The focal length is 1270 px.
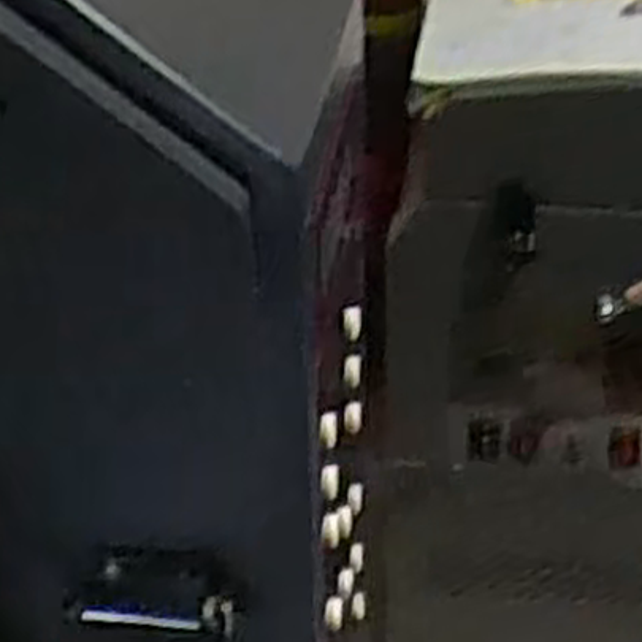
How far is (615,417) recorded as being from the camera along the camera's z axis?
1238 millimetres

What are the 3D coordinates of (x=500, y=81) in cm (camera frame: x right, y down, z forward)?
(15.0, -20.0, 105.6)

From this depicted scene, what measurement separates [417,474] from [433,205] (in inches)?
11.98

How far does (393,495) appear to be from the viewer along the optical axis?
4.168 feet

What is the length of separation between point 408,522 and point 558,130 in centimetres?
45.2

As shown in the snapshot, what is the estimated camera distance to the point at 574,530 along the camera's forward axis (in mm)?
1301

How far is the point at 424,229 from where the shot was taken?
1.107 m

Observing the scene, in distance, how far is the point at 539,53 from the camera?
1.080 m

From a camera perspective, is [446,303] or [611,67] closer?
[611,67]

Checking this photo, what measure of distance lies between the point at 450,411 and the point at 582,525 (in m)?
0.200

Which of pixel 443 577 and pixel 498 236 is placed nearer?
pixel 498 236

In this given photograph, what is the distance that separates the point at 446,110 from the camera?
106.4 cm

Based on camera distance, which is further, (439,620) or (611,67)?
(439,620)

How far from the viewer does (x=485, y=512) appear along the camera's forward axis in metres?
1.293

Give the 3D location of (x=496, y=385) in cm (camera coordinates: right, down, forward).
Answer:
(17.1, 6.3, 122.5)

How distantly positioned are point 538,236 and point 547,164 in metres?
0.078

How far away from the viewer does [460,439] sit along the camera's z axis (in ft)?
4.101

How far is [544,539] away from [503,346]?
0.239m

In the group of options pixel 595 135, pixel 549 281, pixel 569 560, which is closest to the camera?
pixel 595 135

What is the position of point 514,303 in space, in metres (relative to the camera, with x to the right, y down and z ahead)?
(0.180, -0.016, 1.173)

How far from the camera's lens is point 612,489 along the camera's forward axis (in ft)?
4.170

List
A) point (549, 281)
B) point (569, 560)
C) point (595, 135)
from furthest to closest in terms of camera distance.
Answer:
point (569, 560)
point (549, 281)
point (595, 135)

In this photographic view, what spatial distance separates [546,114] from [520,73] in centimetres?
4.3
